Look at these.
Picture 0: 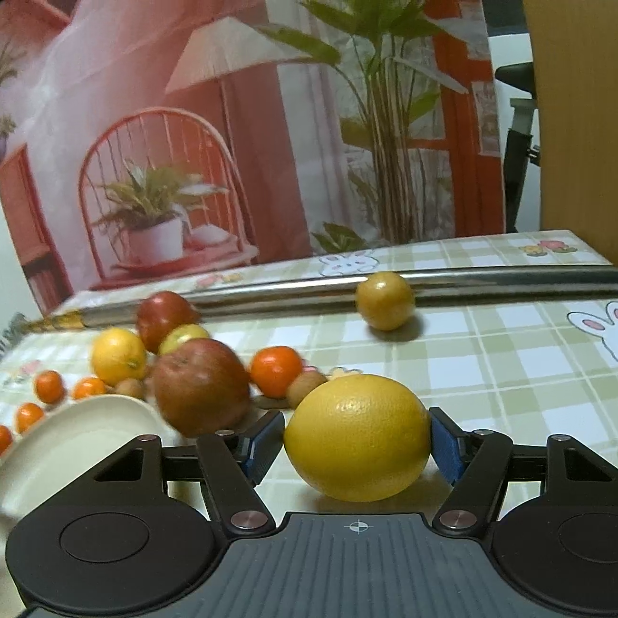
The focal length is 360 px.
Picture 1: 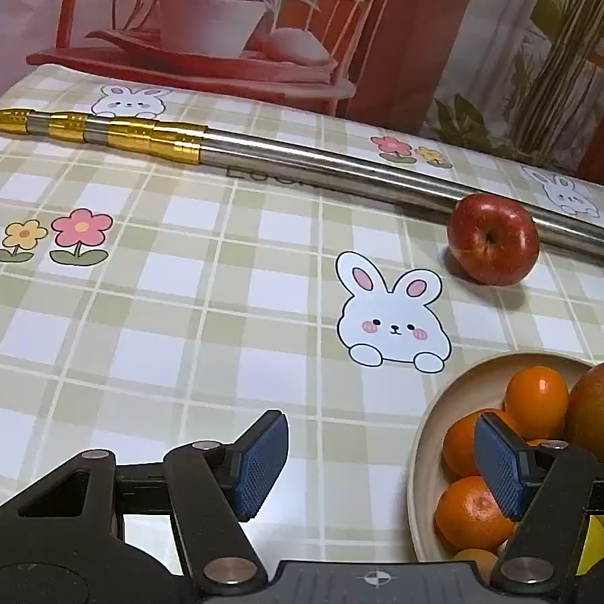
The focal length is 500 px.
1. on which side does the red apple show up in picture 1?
Right.
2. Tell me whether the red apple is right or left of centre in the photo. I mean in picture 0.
Left.
